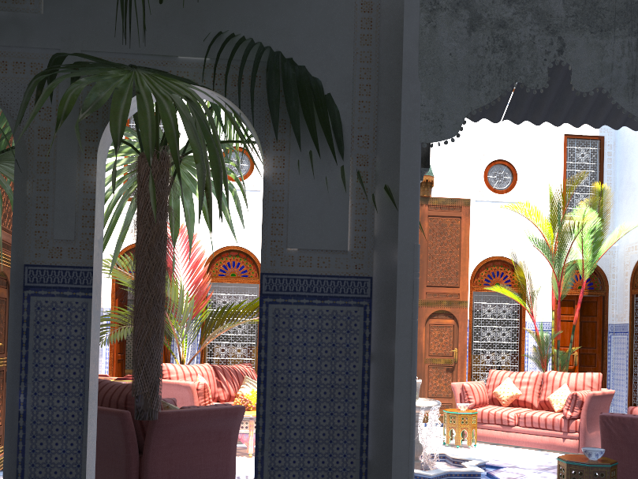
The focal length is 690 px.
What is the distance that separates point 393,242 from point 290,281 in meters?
0.47

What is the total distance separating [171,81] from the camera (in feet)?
8.99

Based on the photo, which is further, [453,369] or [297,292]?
[453,369]

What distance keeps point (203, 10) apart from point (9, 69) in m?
0.83

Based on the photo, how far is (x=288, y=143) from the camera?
298 cm

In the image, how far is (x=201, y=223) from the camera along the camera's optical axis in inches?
297

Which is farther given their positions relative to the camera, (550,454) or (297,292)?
(550,454)

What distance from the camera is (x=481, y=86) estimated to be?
2779 mm

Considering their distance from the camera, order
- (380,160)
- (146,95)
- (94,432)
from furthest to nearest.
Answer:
(380,160) > (94,432) > (146,95)

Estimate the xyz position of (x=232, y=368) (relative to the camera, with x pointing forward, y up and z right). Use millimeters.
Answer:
(6443, -1221, -822)

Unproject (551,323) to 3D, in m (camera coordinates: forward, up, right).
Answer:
(7.06, -0.87, 2.39)

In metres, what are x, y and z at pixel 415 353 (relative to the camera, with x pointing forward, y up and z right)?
(2.61, -0.44, 0.37)

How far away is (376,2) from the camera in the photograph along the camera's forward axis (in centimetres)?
310

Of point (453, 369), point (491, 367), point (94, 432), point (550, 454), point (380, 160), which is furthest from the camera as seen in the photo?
point (491, 367)

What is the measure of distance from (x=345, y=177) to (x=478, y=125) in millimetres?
5345

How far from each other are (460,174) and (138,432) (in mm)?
5383

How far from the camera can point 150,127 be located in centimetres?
241

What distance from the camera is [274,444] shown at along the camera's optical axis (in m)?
2.79

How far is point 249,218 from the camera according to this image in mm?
7593

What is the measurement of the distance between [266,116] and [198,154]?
59cm

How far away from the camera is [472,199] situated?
7825 millimetres

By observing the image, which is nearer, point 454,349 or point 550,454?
point 550,454

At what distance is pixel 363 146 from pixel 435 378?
4964mm
